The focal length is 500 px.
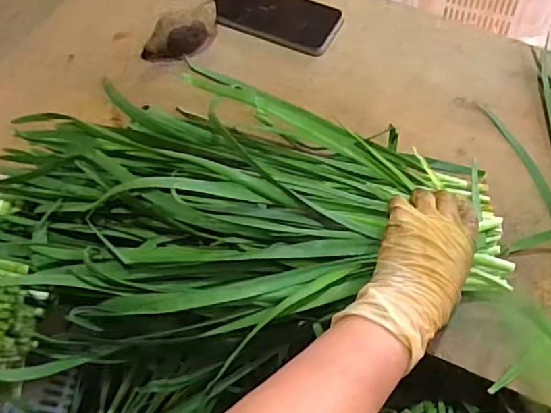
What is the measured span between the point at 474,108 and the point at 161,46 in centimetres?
36.8

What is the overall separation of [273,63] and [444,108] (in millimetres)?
210

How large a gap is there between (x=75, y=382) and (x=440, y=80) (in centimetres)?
55.5

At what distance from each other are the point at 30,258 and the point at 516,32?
855mm

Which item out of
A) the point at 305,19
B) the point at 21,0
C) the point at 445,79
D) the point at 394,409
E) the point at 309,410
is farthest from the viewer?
the point at 21,0

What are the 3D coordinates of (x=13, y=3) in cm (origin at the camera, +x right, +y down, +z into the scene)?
(-56.2, -44.8, 125.9)

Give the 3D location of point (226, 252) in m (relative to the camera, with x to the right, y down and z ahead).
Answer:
(-0.037, 0.038, 0.427)

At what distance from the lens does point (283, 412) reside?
10.17 inches

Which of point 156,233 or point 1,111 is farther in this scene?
point 1,111

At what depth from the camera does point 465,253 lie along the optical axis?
1.291ft

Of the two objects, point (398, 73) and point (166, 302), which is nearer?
point (166, 302)

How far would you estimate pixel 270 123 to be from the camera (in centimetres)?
57.4

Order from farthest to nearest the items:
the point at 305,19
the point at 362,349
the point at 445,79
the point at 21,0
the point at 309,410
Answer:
the point at 21,0 > the point at 305,19 > the point at 445,79 > the point at 362,349 > the point at 309,410

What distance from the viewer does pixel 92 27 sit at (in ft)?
2.24

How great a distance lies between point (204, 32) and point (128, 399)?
436 millimetres

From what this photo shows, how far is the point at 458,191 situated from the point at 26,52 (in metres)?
0.53

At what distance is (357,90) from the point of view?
0.58 metres

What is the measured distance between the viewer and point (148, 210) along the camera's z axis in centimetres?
45.3

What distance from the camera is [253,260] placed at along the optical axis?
1.397 ft

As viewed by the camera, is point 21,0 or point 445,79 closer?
point 445,79

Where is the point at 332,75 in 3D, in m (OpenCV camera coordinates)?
(0.071, -0.153, 0.596)

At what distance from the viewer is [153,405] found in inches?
24.34

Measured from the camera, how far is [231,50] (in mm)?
632
